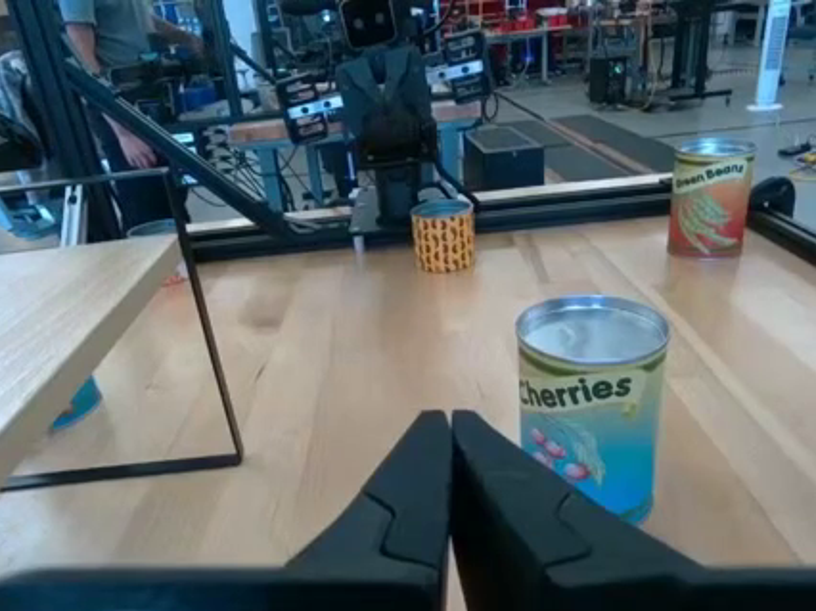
**Question:** If a fog effect that thickens with distance were added to this image, which of the orange can located at (711,179) or the silver-topped can located at (592,336) would look more washed out?
**Answer:** the orange can

**Question:** A shout from the camera bounces off each object. Which of the orange can located at (711,179) or the silver-topped can located at (592,336) sends its echo back slower?
**Answer:** the orange can

